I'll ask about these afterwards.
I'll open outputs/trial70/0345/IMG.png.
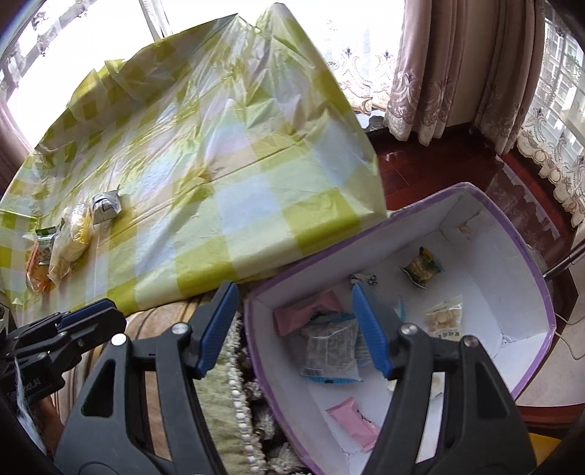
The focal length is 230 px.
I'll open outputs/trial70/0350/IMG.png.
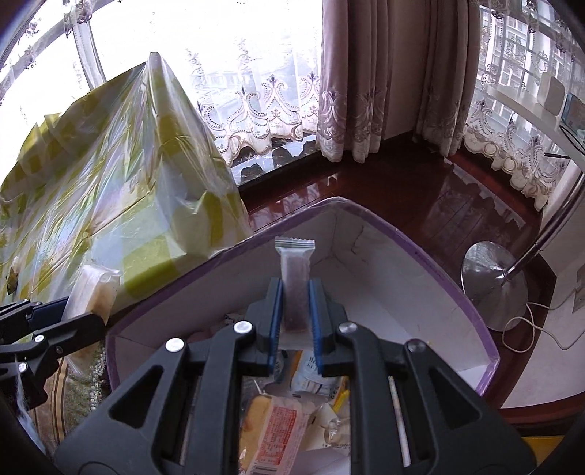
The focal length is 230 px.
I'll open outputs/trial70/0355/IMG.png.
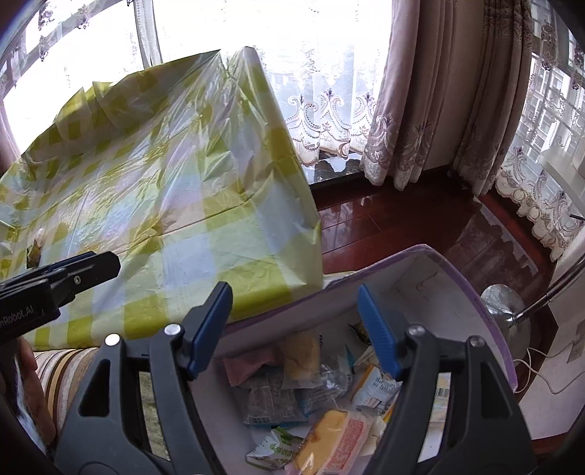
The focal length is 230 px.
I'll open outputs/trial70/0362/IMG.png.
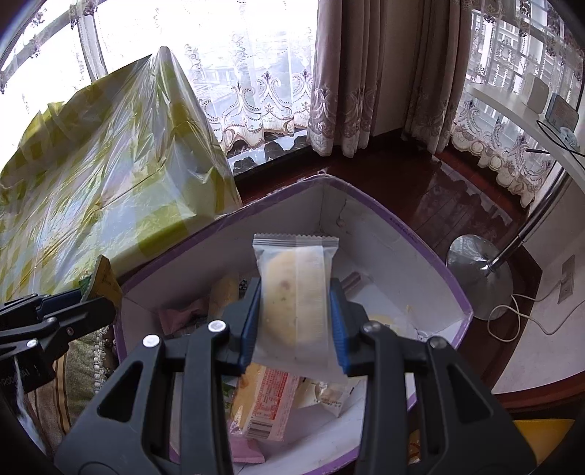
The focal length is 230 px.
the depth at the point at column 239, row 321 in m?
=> About 0.083 m.
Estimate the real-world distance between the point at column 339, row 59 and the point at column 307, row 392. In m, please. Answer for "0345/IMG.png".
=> About 1.122 m.
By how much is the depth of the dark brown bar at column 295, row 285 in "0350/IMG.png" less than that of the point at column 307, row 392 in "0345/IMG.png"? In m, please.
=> 0.103 m.
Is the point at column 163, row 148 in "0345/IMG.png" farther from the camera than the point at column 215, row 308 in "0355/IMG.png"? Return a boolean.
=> True
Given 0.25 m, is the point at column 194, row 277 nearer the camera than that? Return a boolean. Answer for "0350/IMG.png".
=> True
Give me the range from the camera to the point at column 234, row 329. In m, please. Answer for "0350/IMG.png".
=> About 0.077 m.
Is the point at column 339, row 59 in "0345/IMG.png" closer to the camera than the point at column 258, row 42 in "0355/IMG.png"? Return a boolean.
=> False
